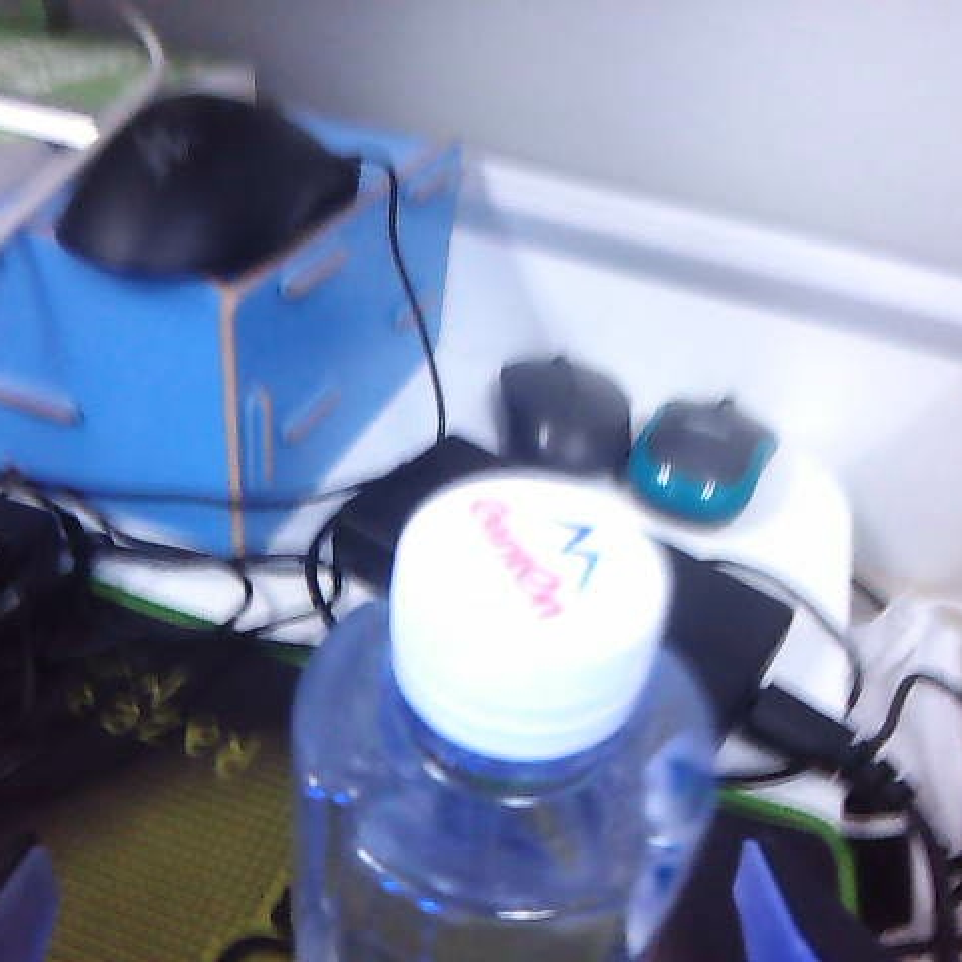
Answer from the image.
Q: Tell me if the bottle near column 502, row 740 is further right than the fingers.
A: yes
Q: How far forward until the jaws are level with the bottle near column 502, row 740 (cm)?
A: Estimated 1.0 centimeters.
